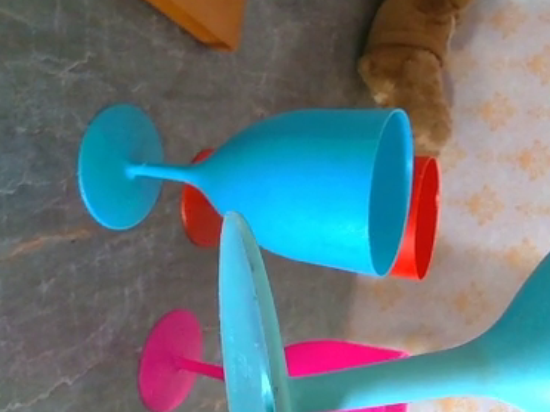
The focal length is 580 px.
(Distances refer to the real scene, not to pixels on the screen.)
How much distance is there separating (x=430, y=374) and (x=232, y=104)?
0.376 meters

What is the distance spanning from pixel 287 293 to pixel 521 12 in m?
0.578

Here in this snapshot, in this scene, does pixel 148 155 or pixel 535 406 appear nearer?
pixel 535 406

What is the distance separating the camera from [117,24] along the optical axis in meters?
0.342

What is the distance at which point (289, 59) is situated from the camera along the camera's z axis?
556 millimetres

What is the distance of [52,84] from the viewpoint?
0.991 feet

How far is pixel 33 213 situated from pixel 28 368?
0.267 feet

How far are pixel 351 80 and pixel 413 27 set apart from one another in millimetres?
97

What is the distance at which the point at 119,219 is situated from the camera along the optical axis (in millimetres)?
353

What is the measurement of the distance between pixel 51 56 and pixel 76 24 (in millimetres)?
26

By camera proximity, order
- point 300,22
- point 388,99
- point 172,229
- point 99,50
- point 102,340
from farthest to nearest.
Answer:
point 388,99 > point 300,22 > point 172,229 > point 102,340 > point 99,50

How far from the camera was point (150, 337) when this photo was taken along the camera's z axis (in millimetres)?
394

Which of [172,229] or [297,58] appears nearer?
[172,229]

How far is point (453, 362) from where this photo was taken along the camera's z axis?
0.116 m

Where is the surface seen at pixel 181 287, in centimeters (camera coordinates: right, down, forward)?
(-6.8, 5.9, 42.4)

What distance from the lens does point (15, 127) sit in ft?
0.933

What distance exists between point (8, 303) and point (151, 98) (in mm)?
155

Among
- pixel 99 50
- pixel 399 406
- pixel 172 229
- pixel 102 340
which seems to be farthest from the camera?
pixel 172 229

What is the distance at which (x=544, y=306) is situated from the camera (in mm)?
111

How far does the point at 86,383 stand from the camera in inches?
13.48

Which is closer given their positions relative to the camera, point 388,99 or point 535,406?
point 535,406

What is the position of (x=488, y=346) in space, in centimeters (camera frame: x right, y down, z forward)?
(4.4, 2.9, 11.7)

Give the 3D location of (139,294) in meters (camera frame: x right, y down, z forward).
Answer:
(-0.088, 0.058, 0.381)
